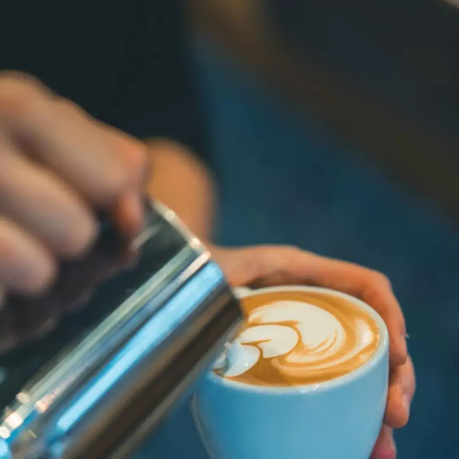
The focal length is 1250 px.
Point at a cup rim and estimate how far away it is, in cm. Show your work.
Position in the image: (310, 386)
Endpoints: (206, 376), (386, 328)
Span in pixels = √((386 − 206)² + (376 − 328)²) = 186 px
Actual span ≈ 8.1 cm
Depth = focal length × actual span ÷ span in pixels = 1250 × 8.1 ÷ 186 = 54.4 cm
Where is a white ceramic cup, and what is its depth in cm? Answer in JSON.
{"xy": [295, 428], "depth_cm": 53.3}
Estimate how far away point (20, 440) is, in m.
0.43
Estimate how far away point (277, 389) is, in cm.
53.3
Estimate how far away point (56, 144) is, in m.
0.46
